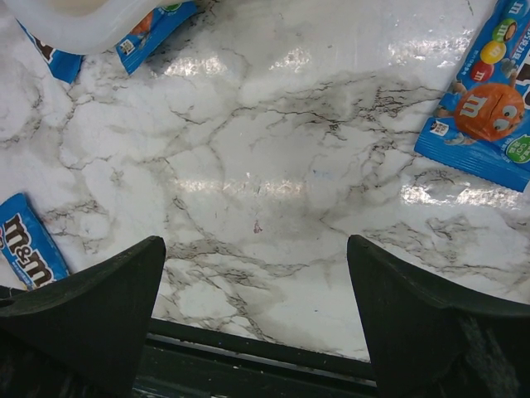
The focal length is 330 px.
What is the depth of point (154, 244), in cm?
13.6
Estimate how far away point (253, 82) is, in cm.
22.0
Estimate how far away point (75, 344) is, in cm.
8.1
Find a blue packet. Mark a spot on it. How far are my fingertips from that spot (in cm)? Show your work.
Where the fingertips would meet: at (253, 243), depth ~ 14.9 cm
Blue packet: at (28, 248), depth ~ 31.0 cm
Forward = object depth - fingertip depth = 31.0 - 14.9 = 16.1 cm
Right of the fingertips ~ -22.4 cm
Down from the fingertips ~ 2.6 cm
Straight-line distance = sqrt(forward**2 + right**2 + down**2) = sqrt(16.1**2 + (-22.4)**2 + 2.6**2) = 27.7 cm
